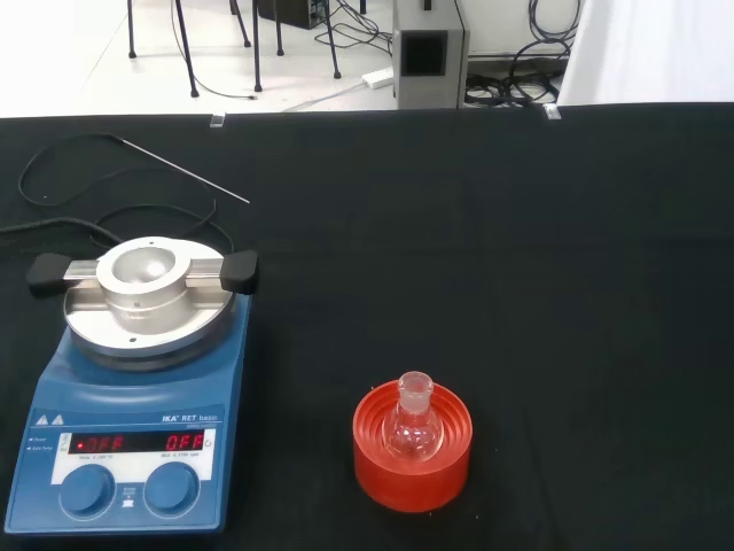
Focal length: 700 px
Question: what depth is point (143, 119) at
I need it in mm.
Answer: 1041 millimetres

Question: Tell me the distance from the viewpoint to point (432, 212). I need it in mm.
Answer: 861 millimetres

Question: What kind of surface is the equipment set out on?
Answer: It is on a table covered with a black cloth or sheet.

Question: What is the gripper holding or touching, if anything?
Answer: No gripper is visible in the photo, and nothing is seen being held.

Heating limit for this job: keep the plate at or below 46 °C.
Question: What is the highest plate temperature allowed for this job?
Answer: 46 °C

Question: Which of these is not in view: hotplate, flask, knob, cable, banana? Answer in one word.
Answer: Banana

